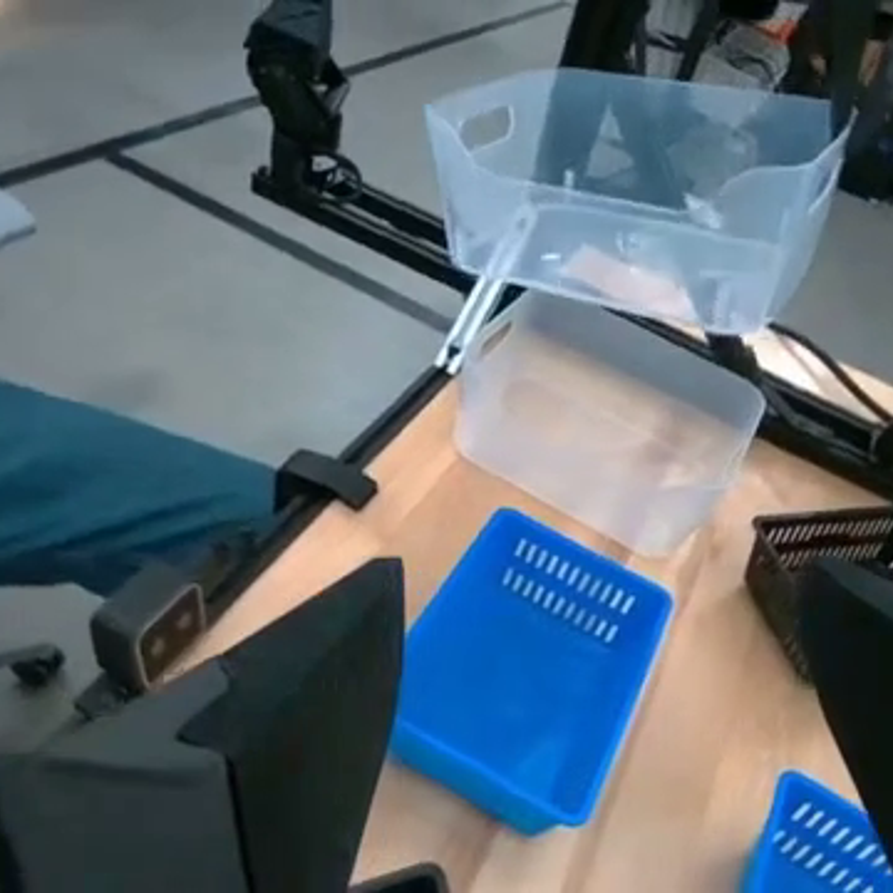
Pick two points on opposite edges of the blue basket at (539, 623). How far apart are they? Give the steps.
True size ≈ 14.7 cm
Edges: (462, 795), (589, 551)
Size in pixels = √((589 − 462)² + (795 − 551)²) = 275 px
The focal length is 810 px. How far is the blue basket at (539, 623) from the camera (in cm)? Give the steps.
Depth = focal length × true size ÷ size in pixels = 810 × 14.7 ÷ 275 = 43.3 cm
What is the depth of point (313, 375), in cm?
181.4
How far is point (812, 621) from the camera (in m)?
0.102
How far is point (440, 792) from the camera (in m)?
0.387
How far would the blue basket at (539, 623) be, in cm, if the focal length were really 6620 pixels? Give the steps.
Depth = focal length × true size ÷ size in pixels = 6620 × 14.7 ÷ 275 = 353.9 cm
